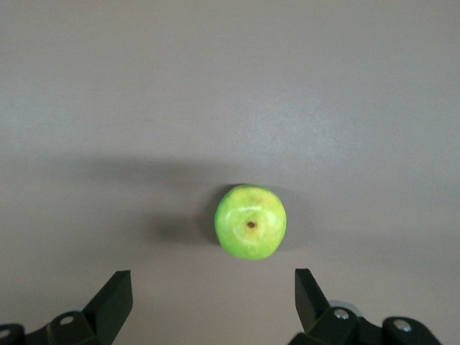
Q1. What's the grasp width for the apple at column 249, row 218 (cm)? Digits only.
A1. 7.3

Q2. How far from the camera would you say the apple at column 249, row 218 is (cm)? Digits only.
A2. 28.0

